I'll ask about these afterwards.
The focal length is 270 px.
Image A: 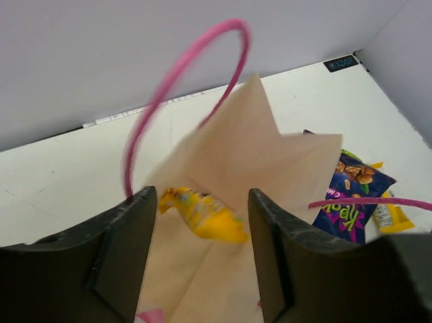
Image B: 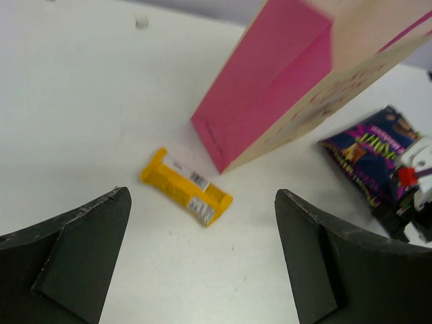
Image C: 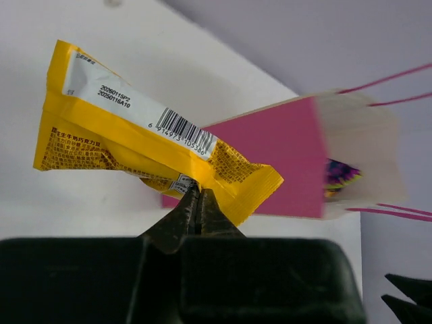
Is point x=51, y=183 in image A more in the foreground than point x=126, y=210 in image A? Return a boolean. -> False
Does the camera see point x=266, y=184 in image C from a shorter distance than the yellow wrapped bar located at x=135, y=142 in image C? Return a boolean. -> False
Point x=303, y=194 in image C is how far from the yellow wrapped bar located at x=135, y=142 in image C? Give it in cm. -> 16.1 cm.
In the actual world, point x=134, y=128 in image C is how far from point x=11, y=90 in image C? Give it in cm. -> 27.3 cm.
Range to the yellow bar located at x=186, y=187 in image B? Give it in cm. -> 38.5 cm.
